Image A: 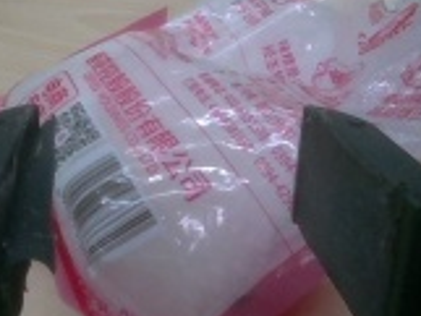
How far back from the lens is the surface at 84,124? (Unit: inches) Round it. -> around 7 in
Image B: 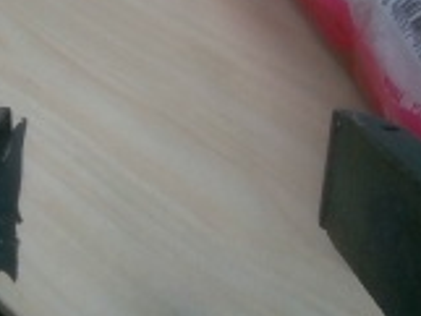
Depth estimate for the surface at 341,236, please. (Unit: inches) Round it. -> around 4 in
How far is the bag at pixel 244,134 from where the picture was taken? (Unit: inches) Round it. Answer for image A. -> around 6 in
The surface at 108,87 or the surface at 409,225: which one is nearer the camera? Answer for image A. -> the surface at 409,225
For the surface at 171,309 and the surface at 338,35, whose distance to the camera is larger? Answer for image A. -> the surface at 338,35
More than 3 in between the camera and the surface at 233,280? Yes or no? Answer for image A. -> yes
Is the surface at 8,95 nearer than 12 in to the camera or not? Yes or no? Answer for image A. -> yes
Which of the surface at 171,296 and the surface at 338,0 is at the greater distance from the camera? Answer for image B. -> the surface at 338,0
